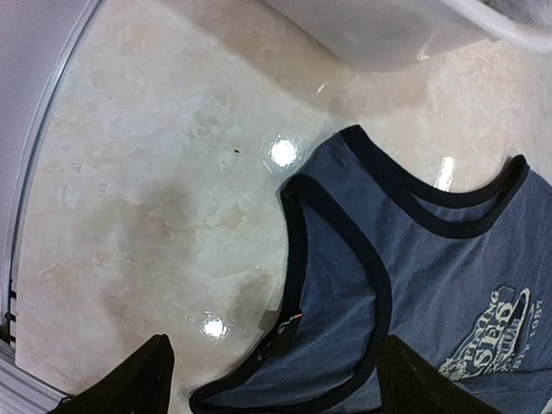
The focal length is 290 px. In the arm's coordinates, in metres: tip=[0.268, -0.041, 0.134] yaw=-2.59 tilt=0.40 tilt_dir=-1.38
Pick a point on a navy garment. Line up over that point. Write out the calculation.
Navy garment: at (403, 258)
Spot straight below the gripper: (249, 259)
Gap right in the picture ≈ 0.134 m
Gap up in the picture ≈ -0.005 m
Picture right, in the arm's axes = (cos(yaw), sin(yaw)) = (cos(-2.59), sin(-2.59)) = (-0.852, -0.524)
Picture up, in the arm's axes = (-sin(yaw), cos(yaw)) = (0.524, -0.852)
Move = gap right × picture right + gap up × picture up = 0.134 × (-0.852, -0.524) + (-0.005) × (0.524, -0.852) = (-0.117, -0.066) m
Target = tip + move = (0.268, -0.041) + (-0.117, -0.066) = (0.151, -0.107) m
Length of the move = √((-0.117)² + (-0.066)²) = 0.134 m
Lined up before moving (within 0.02 m)? 0.134 ≥ 0.02, so no
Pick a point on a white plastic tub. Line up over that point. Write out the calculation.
White plastic tub: at (380, 34)
Spot straight below the gripper: (249, 259)
Gap right in the picture ≈ 0.078 m
Gap up in the picture ≈ 0.156 m
Picture right, in the arm's axes = (cos(yaw), sin(yaw)) = (cos(-2.59), sin(-2.59)) = (-0.852, -0.524)
Picture up, in the arm's axes = (-sin(yaw), cos(yaw)) = (0.524, -0.852)
Move = gap right × picture right + gap up × picture up = 0.078 × (-0.852, -0.524) + 0.156 × (0.524, -0.852) = (0.015, -0.174) m
Target = tip + move = (0.268, -0.041) + (0.015, -0.174) = (0.283, -0.215) m
Length of the move = √(0.015² + (-0.174)²) = 0.175 m
Lined up before moving (within 0.02 m)? 0.175 ≥ 0.02, so no
